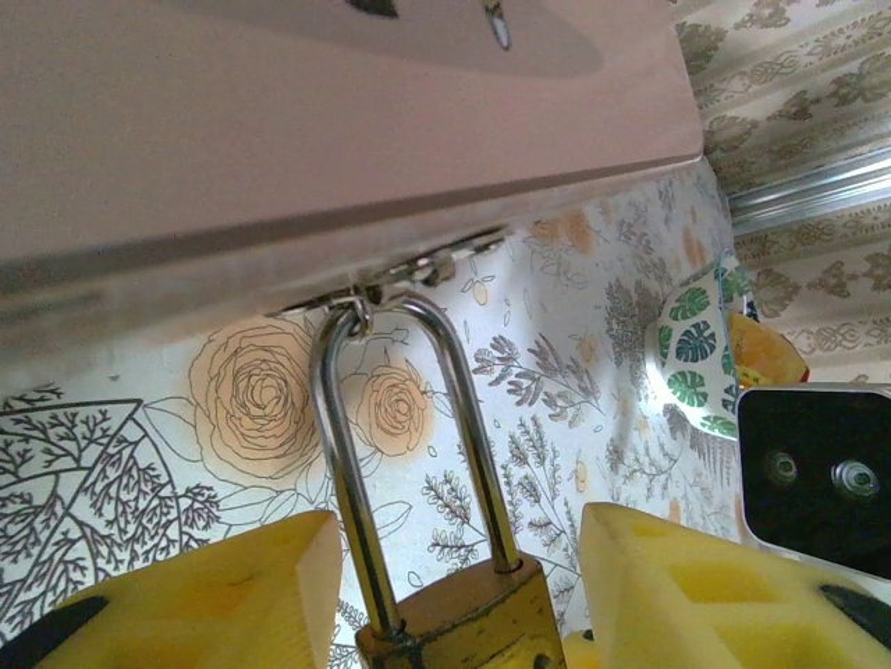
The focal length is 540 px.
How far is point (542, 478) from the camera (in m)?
0.217
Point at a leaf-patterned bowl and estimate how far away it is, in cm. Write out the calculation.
Position in the image: (691, 368)
Opposite edges: (688, 419), (701, 269)
Apparent size = sqrt((701 - 688)**2 + (419 - 269)**2) = 151 px
Actual size ~ 8.8 cm
Depth = focal length * actual size / apparent size = 540 * 8.8 / 151 = 31.5 cm
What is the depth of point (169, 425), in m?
0.108
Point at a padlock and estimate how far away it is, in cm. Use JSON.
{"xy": [483, 616], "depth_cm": 9.1}
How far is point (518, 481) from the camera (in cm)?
20.4
